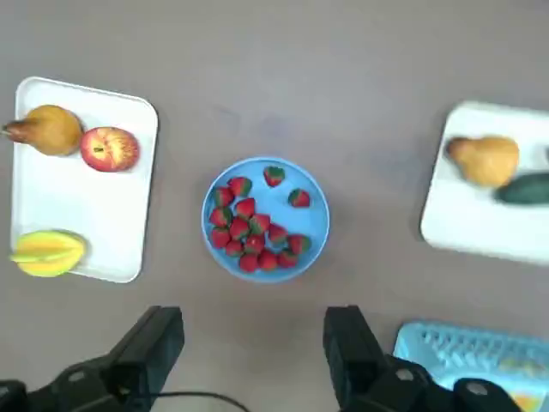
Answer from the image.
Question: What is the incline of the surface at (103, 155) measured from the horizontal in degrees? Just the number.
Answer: 4

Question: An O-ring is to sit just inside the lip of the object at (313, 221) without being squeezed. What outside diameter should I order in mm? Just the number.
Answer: 190

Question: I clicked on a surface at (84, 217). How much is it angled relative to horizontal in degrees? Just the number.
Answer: 0

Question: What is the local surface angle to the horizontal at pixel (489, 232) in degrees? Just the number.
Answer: 0

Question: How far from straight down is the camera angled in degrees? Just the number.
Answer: 12

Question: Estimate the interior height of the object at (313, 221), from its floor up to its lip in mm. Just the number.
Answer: 24

